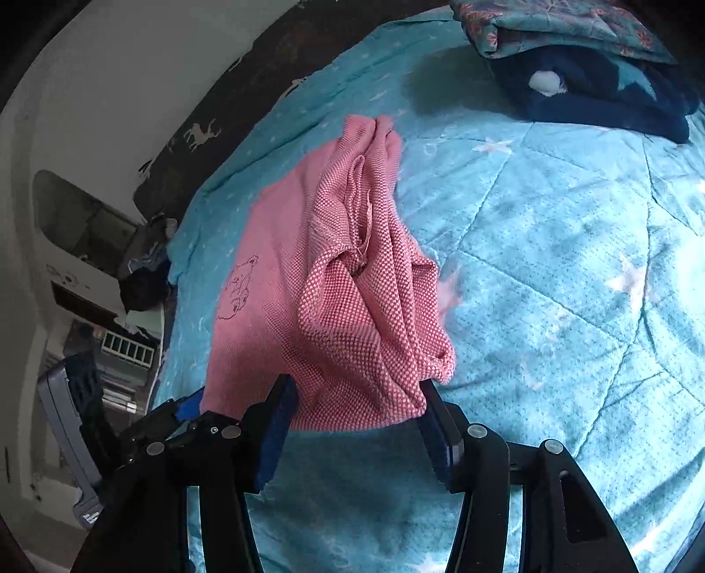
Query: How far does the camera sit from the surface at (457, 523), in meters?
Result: Close to 0.079 meters.
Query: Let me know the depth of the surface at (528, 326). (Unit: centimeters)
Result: Roughly 9.5 centimeters from the viewpoint.
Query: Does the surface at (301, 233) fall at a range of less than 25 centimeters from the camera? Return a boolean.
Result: True
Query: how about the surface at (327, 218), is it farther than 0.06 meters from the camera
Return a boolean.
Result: True
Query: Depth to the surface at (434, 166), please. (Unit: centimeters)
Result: About 16.8 centimeters.
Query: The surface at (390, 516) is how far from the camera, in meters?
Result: Somewhere near 0.096 meters.
